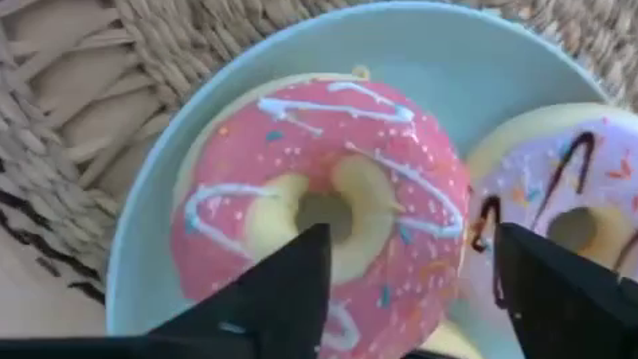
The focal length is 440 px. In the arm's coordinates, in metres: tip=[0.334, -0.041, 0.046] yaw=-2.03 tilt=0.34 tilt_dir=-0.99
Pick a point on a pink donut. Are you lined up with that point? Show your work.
Pink donut: pixel (406, 253)
Going straight down, the gripper lands at: (421, 244)
Offset right in the picture ≈ -0.004 m
Offset up in the picture ≈ -0.002 m
Picture right, in the arm's axes = (cos(yaw), sin(yaw)) = (cos(-2.03), sin(-2.03)) = (-0.443, -0.896)
Picture up, in the arm's axes = (-sin(yaw), cos(yaw)) = (0.896, -0.443)
Move = offset right × picture right + offset up × picture up = -0.004 × (-0.443, -0.896) + (-0.002) × (0.896, -0.443) = (0.000, 0.004) m
Target = tip + move = (0.334, -0.041) + (0.000, 0.004) = (0.334, -0.037) m
Length of the move = √(0.000² + 0.004²) = 0.004 m
Lined up (within 0.02 m)? 0.004 < 0.02, so yes
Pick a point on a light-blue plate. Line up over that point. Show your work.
Light-blue plate: pixel (144, 276)
Going straight down, the gripper lands at: (421, 244)
Offset right in the picture ≈ -0.075 m
Offset up in the picture ≈ -0.013 m
Picture right, in the arm's axes = (cos(yaw), sin(yaw)) = (cos(-2.03), sin(-2.03)) = (-0.443, -0.896)
Picture up, in the arm's axes = (-sin(yaw), cos(yaw)) = (0.896, -0.443)
Move = offset right × picture right + offset up × picture up = -0.075 × (-0.443, -0.896) + (-0.013) × (0.896, -0.443) = (0.022, 0.073) m
Target = tip + move = (0.334, -0.041) + (0.022, 0.073) = (0.356, 0.032) m
Length of the move = √(0.022² + 0.073²) = 0.076 m
Lined up before moving (within 0.02 m)? 0.076 ≥ 0.02, so no
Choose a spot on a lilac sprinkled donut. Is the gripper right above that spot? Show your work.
Lilac sprinkled donut: pixel (599, 223)
Going straight down, the gripper lands at: (421, 244)
Offset right in the picture ≈ 0.061 m
Offset up in the picture ≈ 0.000 m
Picture right, in the arm's axes = (cos(yaw), sin(yaw)) = (cos(-2.03), sin(-2.03)) = (-0.443, -0.896)
Picture up, in the arm's axes = (-sin(yaw), cos(yaw)) = (0.896, -0.443)
Move = offset right × picture right + offset up × picture up = 0.061 × (-0.443, -0.896) + 0.000 × (0.896, -0.443) = (-0.027, -0.055) m
Target = tip + move = (0.334, -0.041) + (-0.027, -0.055) = (0.307, -0.096) m
Length of the move = √((-0.027)² + (-0.055)²) = 0.061 m
Lined up (within 0.02 m)? 0.061 ≥ 0.02, so no
